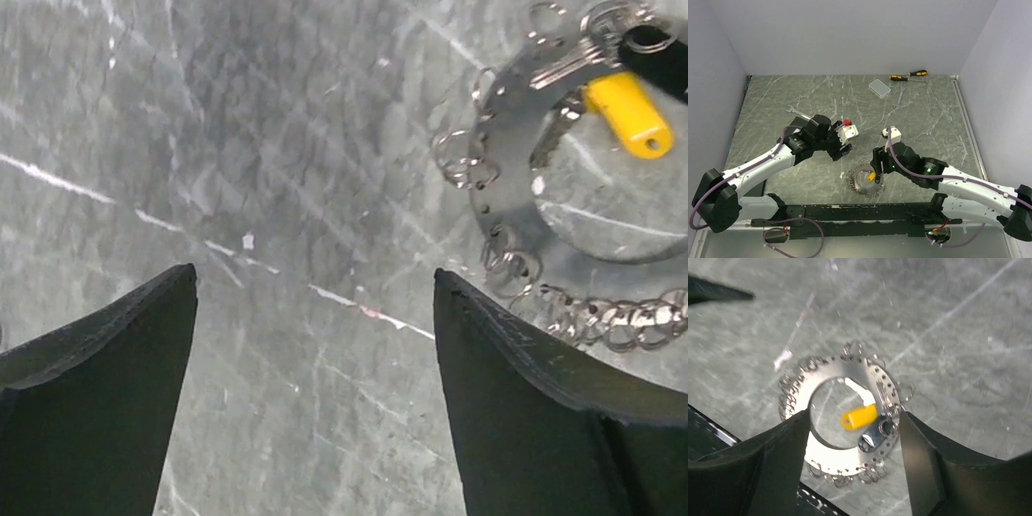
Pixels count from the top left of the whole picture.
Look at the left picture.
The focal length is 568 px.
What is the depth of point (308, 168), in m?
0.281
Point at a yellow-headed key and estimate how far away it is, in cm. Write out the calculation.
Pixel: (631, 114)
Edges: (598, 79), (666, 152)
Size in the image = sqrt((666 - 598)**2 + (152 - 79)**2) = 100 px
Physical size ~ 4.4 cm
Distance from the camera = focal length * physical size / size in the image = 568 * 4.4 / 100 = 25.0 cm
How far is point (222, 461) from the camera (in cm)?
28.2
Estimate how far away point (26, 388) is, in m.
0.072
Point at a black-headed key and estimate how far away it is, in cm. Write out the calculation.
Pixel: (674, 61)
Edges: (658, 89), (684, 43)
Size in the image = sqrt((684 - 658)**2 + (89 - 43)**2) = 53 px
Physical size ~ 2.2 cm
Distance from the camera = focal length * physical size / size in the image = 568 * 2.2 / 53 = 23.6 cm
